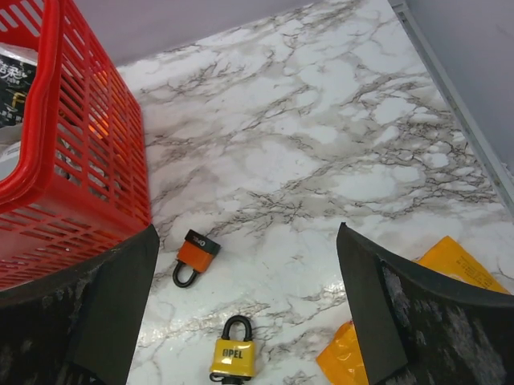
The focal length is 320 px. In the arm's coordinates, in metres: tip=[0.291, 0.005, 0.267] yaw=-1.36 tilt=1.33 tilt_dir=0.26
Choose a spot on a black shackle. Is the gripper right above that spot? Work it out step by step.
Black shackle: pixel (243, 320)
Spot straight below the gripper: (302, 302)
Gap right in the image ≈ -0.069 m
Gap up in the image ≈ -0.019 m
Image right, in the arm's axes = (cos(yaw), sin(yaw)) = (cos(-1.36), sin(-1.36)) = (0.209, -0.978)
Image up, in the arm's axes = (-sin(yaw), cos(yaw)) = (0.978, 0.209)
Move = gap right * image right + gap up * image up = -0.069 * (0.209, -0.978) + (-0.019) * (0.978, 0.209) = (-0.033, 0.064) m
Goal = tip + move = (0.291, 0.005) + (-0.033, 0.064) = (0.258, 0.069) m
Length of the move = sqrt((-0.033)^2 + 0.064^2) = 0.072 m
Lined up (within 0.02 m)? 0.072 >= 0.02, so no
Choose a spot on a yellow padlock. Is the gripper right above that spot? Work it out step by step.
Yellow padlock: pixel (233, 364)
Spot straight below the gripper: (302, 302)
Gap right in the image ≈ -0.076 m
Gap up in the image ≈ -0.064 m
Image right, in the arm's axes = (cos(yaw), sin(yaw)) = (cos(-1.36), sin(-1.36)) = (0.209, -0.978)
Image up, in the arm's axes = (-sin(yaw), cos(yaw)) = (0.978, 0.209)
Move = gap right * image right + gap up * image up = -0.076 * (0.209, -0.978) + (-0.064) * (0.978, 0.209) = (-0.078, 0.061) m
Goal = tip + move = (0.291, 0.005) + (-0.078, 0.061) = (0.213, 0.066) m
Length of the move = sqrt((-0.078)^2 + 0.061^2) = 0.099 m
Lined up (within 0.02 m)? 0.099 >= 0.02, so no
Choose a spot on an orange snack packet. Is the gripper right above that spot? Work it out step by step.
Orange snack packet: pixel (340, 361)
Spot straight below the gripper: (302, 302)
Gap right in the image ≈ 0.036 m
Gap up in the image ≈ -0.061 m
Image right, in the arm's axes = (cos(yaw), sin(yaw)) = (cos(-1.36), sin(-1.36)) = (0.209, -0.978)
Image up, in the arm's axes = (-sin(yaw), cos(yaw)) = (0.978, 0.209)
Move = gap right * image right + gap up * image up = 0.036 * (0.209, -0.978) + (-0.061) * (0.978, 0.209) = (-0.052, -0.048) m
Goal = tip + move = (0.291, 0.005) + (-0.052, -0.048) = (0.239, -0.043) m
Length of the move = sqrt((-0.052)^2 + (-0.048)^2) = 0.071 m
Lined up (within 0.02 m)? 0.071 >= 0.02, so no
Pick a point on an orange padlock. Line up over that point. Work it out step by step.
Orange padlock: pixel (198, 250)
Spot straight below the gripper: (302, 302)
Gap right in the image ≈ -0.126 m
Gap up in the image ≈ 0.066 m
Image right, in the arm's axes = (cos(yaw), sin(yaw)) = (cos(-1.36), sin(-1.36)) = (0.209, -0.978)
Image up, in the arm's axes = (-sin(yaw), cos(yaw)) = (0.978, 0.209)
Move = gap right * image right + gap up * image up = -0.126 * (0.209, -0.978) + 0.066 * (0.978, 0.209) = (0.038, 0.137) m
Goal = tip + move = (0.291, 0.005) + (0.038, 0.137) = (0.329, 0.142) m
Length of the move = sqrt(0.038^2 + 0.137^2) = 0.142 m
Lined up already (within 0.02 m)? 0.142 >= 0.02, so no
